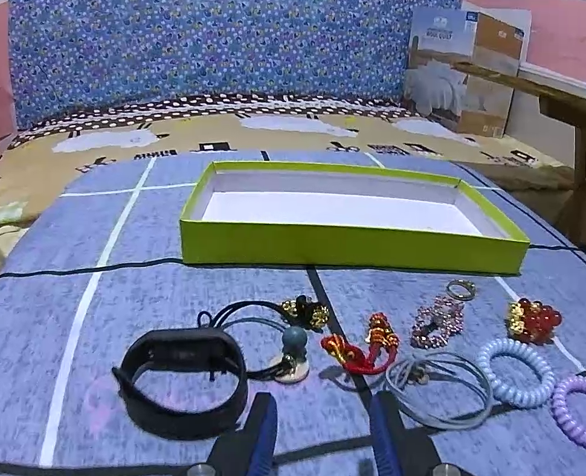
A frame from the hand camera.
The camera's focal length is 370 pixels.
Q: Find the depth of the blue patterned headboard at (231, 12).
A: Approx. 125.7 cm.
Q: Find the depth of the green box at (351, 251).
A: Approx. 26.1 cm.
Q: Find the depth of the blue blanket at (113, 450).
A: Approx. 12.8 cm.
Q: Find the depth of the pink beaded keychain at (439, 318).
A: Approx. 21.3 cm.
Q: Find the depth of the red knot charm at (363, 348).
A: Approx. 19.5 cm.
